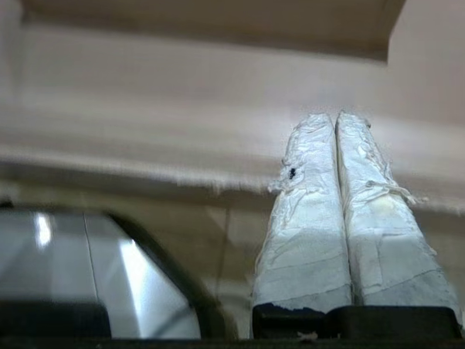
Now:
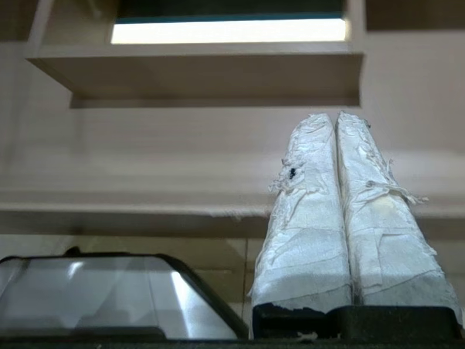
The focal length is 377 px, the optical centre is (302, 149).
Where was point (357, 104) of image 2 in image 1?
[384, 59]
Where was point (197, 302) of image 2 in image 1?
[156, 283]
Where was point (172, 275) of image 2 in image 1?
[128, 246]
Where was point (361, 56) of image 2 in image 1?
out of view
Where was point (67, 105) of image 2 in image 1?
[14, 18]
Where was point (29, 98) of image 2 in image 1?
out of view
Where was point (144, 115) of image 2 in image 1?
[111, 43]
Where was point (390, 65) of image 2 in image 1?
[426, 15]
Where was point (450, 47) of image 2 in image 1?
out of view
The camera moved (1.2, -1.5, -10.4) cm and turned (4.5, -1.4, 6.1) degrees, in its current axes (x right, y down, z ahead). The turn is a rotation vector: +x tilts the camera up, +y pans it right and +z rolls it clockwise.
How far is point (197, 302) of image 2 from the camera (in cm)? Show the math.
Match in image 1: (156, 283)
Lens distortion: small
With the camera's turn undone = (156, 283) rotated by (-4.5, 1.4, -6.1) degrees = (179, 331)
Disparity in y = 331 - 302 = 29 px
Pixels from centre = 331 - 149 = 182 px
Depth = (focal length · move down - pixels from centre · move ahead) / disparity = (377 · (-1.5) - 182 · (-10.4)) / 29 = (-565.5 - (-1892.8)) / 29 = 1327.3 / 29 = 45.8 cm
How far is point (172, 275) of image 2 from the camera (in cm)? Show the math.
Match in image 1: (128, 246)
Lens distortion: small
With the camera's turn undone = (128, 246) rotated by (-4.5, 1.4, -6.1) degrees = (148, 295)
Disparity in x = 148 - 172 = -24 px
Pixels from centre = 148 - 302 = -154 px
Depth = (focal length · move right - pixels from centre · move ahead) / disparity = (377 · 1.2 - (-154) · (-10.4)) / (-24) = (452.4 - 1601.6) / (-24) = -1149.2 / (-24) = 47.9 cm
